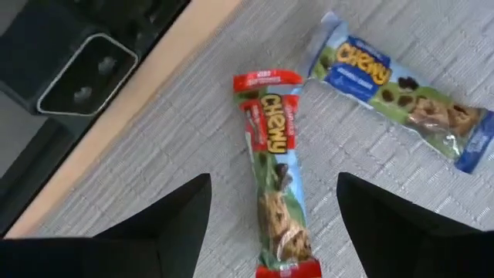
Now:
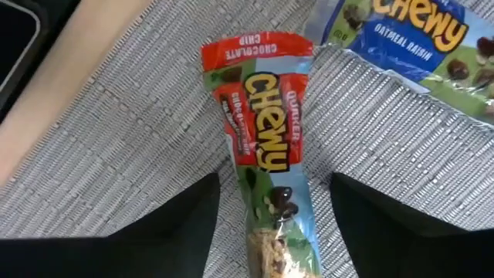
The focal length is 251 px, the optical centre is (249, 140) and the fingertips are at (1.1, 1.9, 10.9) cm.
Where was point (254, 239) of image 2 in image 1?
[263, 200]
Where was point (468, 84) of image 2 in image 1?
[395, 104]
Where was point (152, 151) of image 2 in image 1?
[194, 143]
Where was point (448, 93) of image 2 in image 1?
[384, 109]
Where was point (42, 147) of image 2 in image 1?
[120, 140]
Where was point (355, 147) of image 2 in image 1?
[330, 144]
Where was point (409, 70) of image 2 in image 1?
[360, 95]
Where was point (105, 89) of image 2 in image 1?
[166, 102]
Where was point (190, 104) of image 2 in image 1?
[221, 113]
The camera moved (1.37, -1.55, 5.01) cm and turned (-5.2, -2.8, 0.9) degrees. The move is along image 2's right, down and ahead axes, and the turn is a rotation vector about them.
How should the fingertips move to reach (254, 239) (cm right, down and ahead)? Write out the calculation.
Match in image 1: (263, 200)
Lens distortion: small
With the camera's turn undone = (263, 200) rotated by (5.2, 2.8, -0.9) degrees = (276, 176)
Shift in y = 176 - 239 = -63 px
Pixels from centre = 176 - 140 = 36 px
Depth = (focal length * move down - pixels from centre * move ahead) / shift = (251 * (-1.55) - 36 * 5.01) / (-63) = (-389.05 - 180.36) / (-63) = -569.41 / (-63) = 9.0 cm
Right of the camera = (x - centre x) * depth / focal length = (254 - 249) * 9.0 / 251 = 0.2 cm
Down from the camera = (y - centre y) * depth / focal length = (239 - 140) * 9.0 / 251 = 3.5 cm
From the fingertips = (right, down, depth) - fingertips = (0.2, 3.5, 9.0) - (1.1, 1.9, 10.9) = (-0.9, 1.6, -1.9) cm
Between the fingers? yes
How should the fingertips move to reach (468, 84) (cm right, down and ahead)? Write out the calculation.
Match in image 1: (395, 104)
Lens distortion: small
With the camera's turn undone = (395, 104) rotated by (5.2, 2.8, -0.9) degrees = (414, 76)
Shift in x = 414 - 468 = -54 px
Pixels from centre = 414 - 249 = 165 px
Depth = (focal length * move right - pixels from centre * move ahead) / shift = (251 * 1.37 - 165 * 5.01) / (-54) = (343.87 - 826.65) / (-54) = -482.78 / (-54) = 8.9 cm
Right of the camera = (x - centre x) * depth / focal length = (468 - 249) * 8.9 / 251 = 7.8 cm
Down from the camera = (y - centre y) * depth / focal length = (84 - 140) * 8.9 / 251 = -2.0 cm
From the fingertips = (right, down, depth) - fingertips = (7.8, -2.0, 8.9) - (1.1, 1.9, 10.9) = (6.7, -3.9, -2.0) cm
Between the fingers? no
